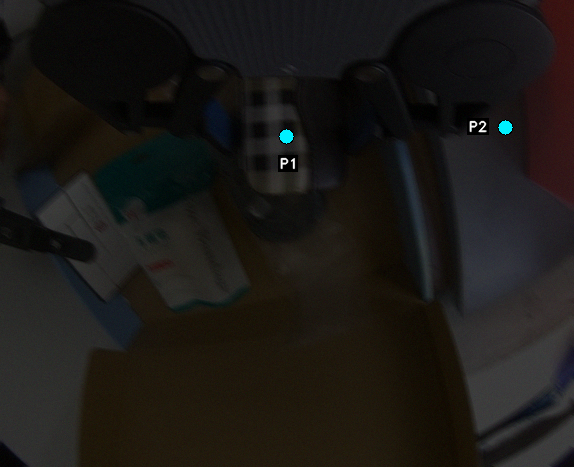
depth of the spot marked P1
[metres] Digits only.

0.134

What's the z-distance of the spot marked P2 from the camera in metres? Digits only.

0.132

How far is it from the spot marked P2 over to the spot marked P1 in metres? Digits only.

0.151

